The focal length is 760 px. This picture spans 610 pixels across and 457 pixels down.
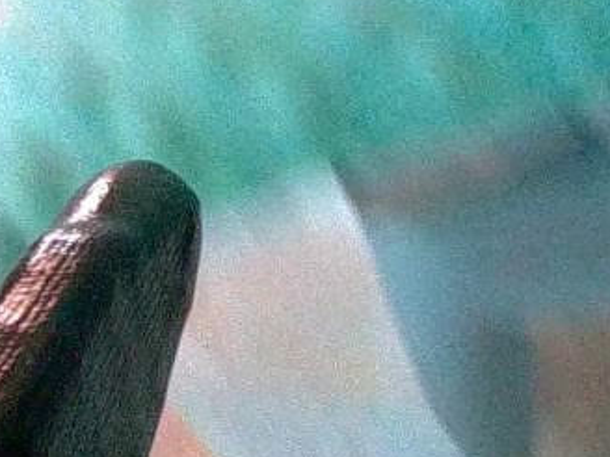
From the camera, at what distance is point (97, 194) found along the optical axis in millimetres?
91

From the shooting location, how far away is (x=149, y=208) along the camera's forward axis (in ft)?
0.293

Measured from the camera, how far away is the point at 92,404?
0.070 metres

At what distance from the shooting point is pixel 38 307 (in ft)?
0.229

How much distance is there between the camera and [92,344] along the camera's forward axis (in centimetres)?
7.0

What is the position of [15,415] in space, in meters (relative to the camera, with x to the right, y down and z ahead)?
(-0.022, 0.014, 0.062)

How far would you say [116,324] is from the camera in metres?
0.074

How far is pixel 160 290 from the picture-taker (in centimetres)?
8.7

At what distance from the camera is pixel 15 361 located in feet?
0.215

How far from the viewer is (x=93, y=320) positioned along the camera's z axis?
2.78 inches
